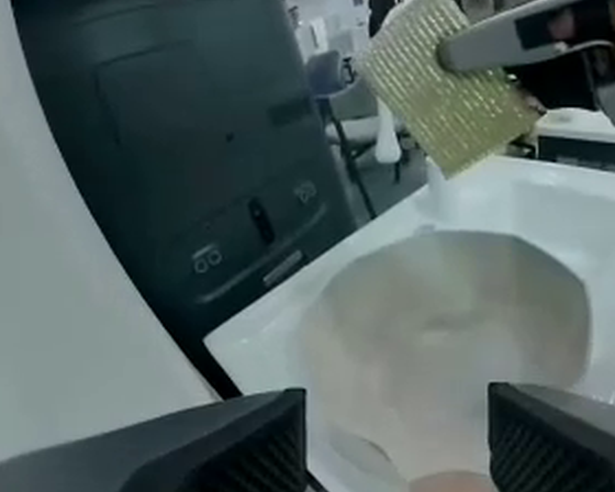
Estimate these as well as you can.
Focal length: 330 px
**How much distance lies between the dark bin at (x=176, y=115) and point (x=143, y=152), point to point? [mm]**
69 mm.

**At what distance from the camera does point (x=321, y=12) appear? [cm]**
532.9 cm.

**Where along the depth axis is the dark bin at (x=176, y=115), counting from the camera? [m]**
0.459 m.

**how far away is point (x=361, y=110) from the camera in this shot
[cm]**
129.3 cm.

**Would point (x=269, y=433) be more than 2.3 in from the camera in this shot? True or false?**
True.

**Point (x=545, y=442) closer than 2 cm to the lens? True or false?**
False.

